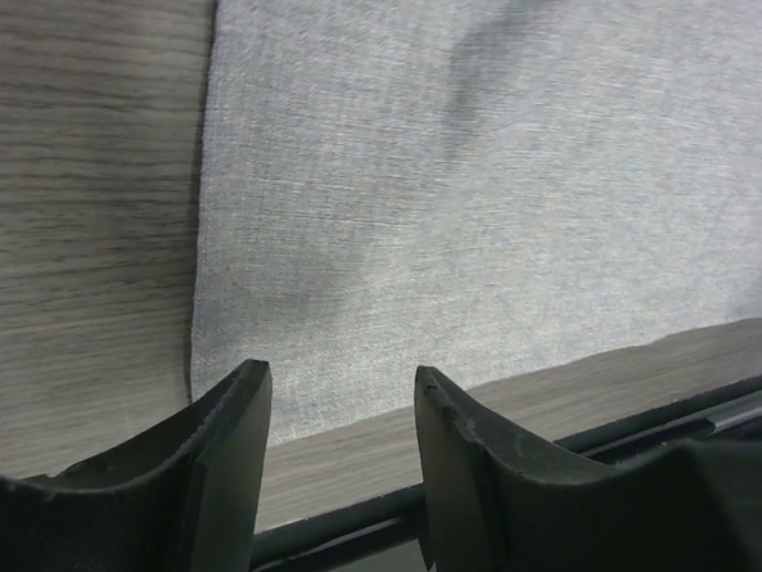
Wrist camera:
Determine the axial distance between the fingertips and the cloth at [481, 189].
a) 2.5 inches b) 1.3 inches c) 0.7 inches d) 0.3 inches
a

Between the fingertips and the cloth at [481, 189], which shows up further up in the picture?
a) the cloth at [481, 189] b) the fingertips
a

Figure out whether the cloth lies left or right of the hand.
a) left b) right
b

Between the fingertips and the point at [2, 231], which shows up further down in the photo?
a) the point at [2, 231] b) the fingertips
b

